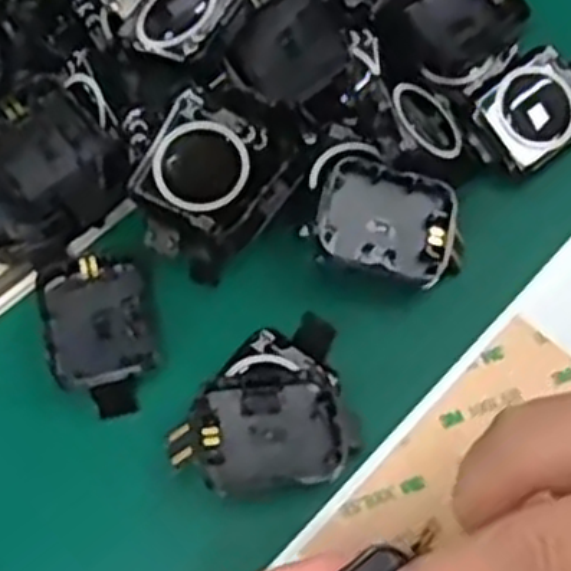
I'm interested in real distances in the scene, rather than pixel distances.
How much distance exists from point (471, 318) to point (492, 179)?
46mm

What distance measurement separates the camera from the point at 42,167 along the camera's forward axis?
1.022 feet

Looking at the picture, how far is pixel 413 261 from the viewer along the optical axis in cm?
30.3

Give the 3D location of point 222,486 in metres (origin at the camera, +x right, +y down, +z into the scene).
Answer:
(-0.018, 0.056, 0.272)

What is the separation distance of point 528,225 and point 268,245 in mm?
85

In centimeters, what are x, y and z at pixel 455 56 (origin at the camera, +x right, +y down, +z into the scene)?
(5.6, -7.5, 33.3)

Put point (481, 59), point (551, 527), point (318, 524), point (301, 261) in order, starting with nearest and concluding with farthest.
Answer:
point (551, 527) → point (318, 524) → point (301, 261) → point (481, 59)

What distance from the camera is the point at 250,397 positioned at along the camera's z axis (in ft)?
0.934

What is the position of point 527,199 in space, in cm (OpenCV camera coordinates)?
(7.8, -2.8, 32.1)

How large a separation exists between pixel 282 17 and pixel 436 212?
83 mm

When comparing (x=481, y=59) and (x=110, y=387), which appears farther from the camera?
(x=481, y=59)

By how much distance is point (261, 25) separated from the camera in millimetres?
332

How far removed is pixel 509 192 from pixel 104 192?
0.421 ft

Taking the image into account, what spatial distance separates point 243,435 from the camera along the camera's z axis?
0.918 ft

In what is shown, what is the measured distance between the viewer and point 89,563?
1.750ft

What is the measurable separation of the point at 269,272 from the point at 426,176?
0.057 metres

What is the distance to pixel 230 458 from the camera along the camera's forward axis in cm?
27.5

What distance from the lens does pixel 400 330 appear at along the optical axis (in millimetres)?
312

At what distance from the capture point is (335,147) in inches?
12.48

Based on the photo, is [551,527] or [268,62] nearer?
[551,527]

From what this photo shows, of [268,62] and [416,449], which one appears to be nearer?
[416,449]

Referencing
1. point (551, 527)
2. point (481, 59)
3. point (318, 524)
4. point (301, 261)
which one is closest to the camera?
point (551, 527)
